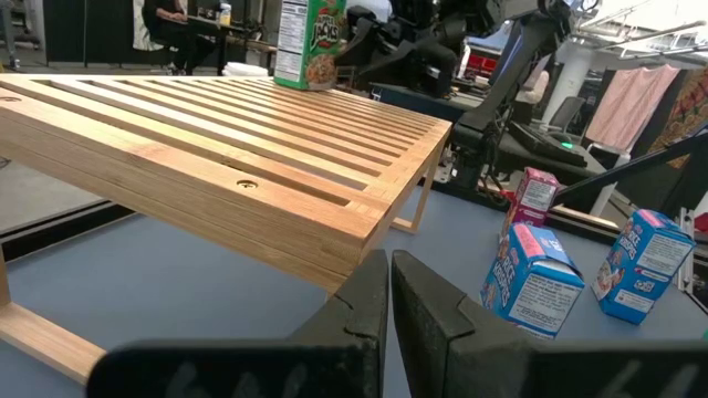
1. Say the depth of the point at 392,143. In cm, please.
27.9 cm.
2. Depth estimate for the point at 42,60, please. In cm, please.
373.8 cm.
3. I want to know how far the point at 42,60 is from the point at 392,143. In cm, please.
502.4 cm.
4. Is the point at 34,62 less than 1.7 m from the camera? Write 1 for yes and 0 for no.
0
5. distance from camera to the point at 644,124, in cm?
467.1 cm.
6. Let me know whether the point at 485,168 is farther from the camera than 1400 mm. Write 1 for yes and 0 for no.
0
